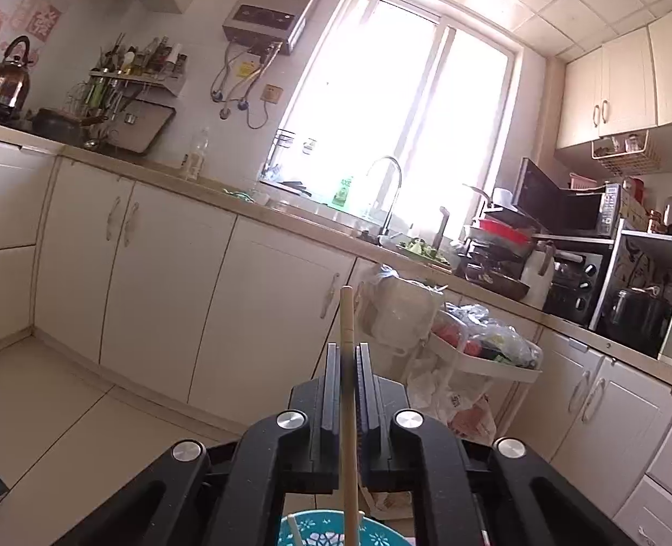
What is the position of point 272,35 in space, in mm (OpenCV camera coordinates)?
(-286, -1055, 1196)

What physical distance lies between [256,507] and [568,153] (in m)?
1.979

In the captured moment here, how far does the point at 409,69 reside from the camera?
1.541m

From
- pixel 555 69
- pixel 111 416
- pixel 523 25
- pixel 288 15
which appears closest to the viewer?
pixel 111 416

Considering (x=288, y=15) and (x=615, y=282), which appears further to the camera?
(x=288, y=15)

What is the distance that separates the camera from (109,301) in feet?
3.061

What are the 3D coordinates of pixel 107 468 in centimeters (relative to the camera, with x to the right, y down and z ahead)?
(-63.3, 54.0, 64.2)

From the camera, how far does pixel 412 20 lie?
151.6 cm

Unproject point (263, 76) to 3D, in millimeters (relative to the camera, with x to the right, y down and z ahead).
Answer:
(-351, -936, 1370)

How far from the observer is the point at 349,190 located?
152.1 cm

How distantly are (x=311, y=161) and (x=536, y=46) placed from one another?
1.615 meters

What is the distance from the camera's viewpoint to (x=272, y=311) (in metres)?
0.988

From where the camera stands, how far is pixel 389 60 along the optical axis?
1523 millimetres

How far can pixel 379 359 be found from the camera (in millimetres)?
1018

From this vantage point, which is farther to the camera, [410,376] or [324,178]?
[324,178]

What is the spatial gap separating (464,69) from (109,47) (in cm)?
194.2

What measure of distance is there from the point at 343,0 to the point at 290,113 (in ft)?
2.559

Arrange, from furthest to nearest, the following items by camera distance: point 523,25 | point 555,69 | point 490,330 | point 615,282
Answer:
point 555,69 > point 523,25 > point 615,282 > point 490,330

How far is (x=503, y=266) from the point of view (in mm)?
1183

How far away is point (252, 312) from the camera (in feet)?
3.228

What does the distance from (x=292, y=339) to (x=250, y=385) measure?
22.0 centimetres

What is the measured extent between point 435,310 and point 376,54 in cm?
143.0
